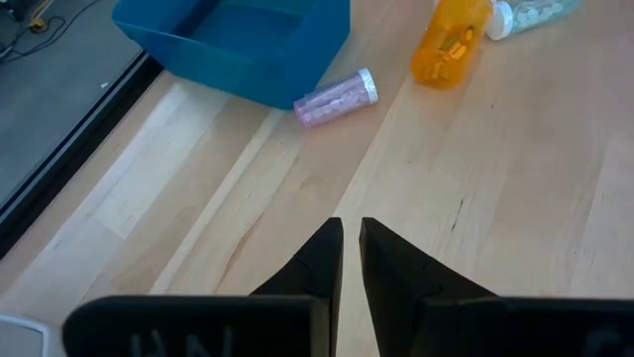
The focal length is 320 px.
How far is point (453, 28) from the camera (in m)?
0.234
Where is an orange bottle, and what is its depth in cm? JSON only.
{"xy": [450, 43], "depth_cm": 23.3}
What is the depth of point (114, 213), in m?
0.261
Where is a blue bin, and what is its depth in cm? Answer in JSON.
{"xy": [278, 59], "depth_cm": 21.5}
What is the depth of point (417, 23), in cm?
28.9
